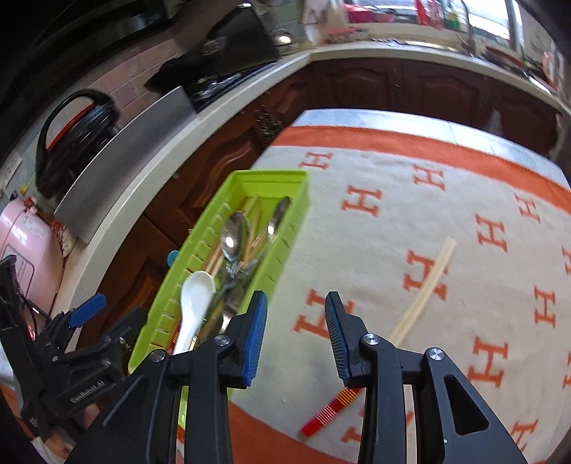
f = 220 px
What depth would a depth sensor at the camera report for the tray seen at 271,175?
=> around 272 millimeters
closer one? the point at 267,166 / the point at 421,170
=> the point at 421,170
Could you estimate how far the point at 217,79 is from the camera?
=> around 561 millimeters
